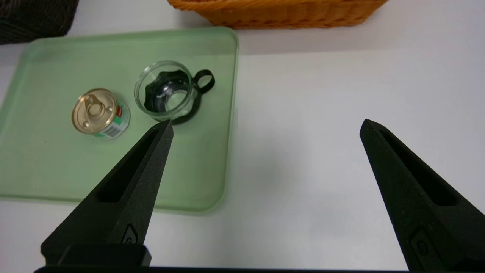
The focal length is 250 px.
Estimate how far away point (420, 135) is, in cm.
28.4
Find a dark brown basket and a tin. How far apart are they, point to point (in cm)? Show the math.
Dark brown basket: pixel (34, 19), depth ≈ 37.5 cm
Tin: pixel (100, 116), depth ≈ 32.3 cm
Difference in the image plane ≈ 20.3 cm
Depth difference = 37.5 - 32.3 = 5.2 cm
Distance = √(difference in the image plane² + depth difference²) = √(20.3² + 5.2²) = 21.0 cm
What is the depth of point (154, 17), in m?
0.410
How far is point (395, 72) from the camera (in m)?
0.312
